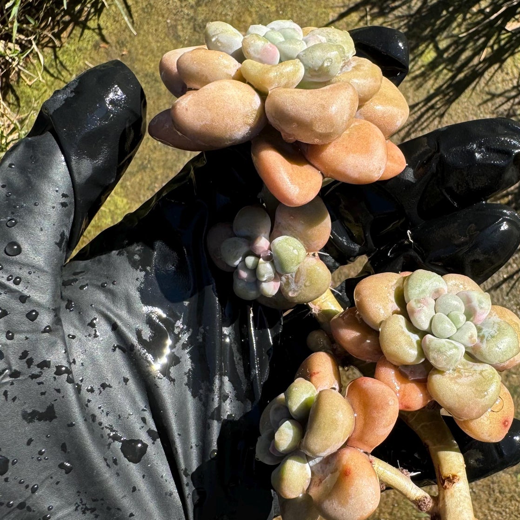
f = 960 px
Input: From where this photo was taken, how far away is the succulent rosette seen at (285, 106)? I need it in centimetres. Digits only.
Output: 26.7
Input: For this image, determine the depth of the succulent plant seen at (440, 370). I need it in centimetres. Digits only.
Output: 28.3
Input: Give me the range from the camera to the thick woody stem seen at (449, 489). I need it in centimetres. Digits only.
Output: 30.1
